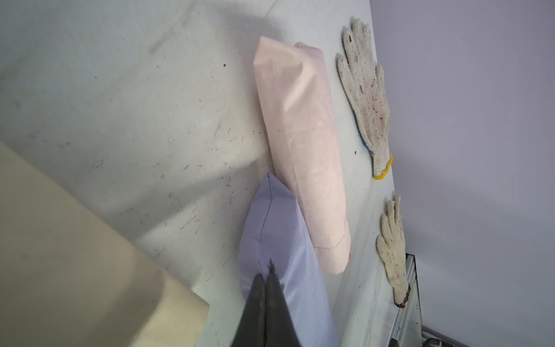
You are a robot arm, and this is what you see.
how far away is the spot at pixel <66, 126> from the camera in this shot 8.2cm
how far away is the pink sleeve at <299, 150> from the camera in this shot 13.8cm
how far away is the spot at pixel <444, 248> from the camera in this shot 50.8cm
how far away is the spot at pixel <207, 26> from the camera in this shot 12.8cm
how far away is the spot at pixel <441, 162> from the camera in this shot 42.9cm
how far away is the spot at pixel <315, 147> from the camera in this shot 13.9cm
